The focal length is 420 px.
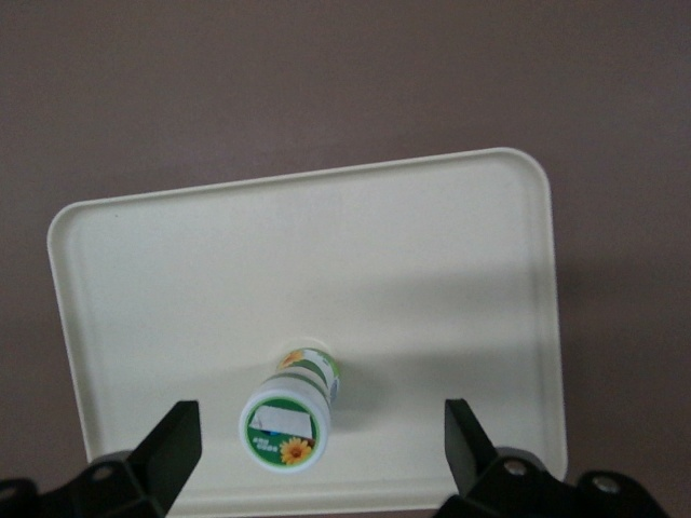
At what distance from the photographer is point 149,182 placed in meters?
0.324

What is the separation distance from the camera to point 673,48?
0.930ft

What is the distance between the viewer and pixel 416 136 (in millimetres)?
304

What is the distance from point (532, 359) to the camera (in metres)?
0.312

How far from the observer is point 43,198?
332 millimetres

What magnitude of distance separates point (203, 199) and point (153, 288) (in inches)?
3.29

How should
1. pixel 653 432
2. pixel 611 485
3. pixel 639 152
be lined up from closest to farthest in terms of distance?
pixel 611 485 → pixel 639 152 → pixel 653 432

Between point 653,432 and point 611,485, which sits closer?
point 611,485

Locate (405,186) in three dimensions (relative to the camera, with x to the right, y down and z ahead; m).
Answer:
(0.040, -0.054, 0.307)

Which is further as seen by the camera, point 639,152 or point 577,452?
point 577,452

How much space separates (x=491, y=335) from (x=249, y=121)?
0.243 metres

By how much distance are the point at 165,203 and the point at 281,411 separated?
18.6 cm

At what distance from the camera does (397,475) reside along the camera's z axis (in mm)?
332

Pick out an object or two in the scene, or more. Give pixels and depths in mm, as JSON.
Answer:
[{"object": "green gum", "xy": [287, 416], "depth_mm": 246}]

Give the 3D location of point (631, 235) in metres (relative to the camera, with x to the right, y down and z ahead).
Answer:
(0.203, -0.017, 0.299)

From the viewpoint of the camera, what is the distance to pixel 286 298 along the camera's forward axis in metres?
0.324

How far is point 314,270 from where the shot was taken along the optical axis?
32.0 cm

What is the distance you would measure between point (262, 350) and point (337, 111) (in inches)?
7.57
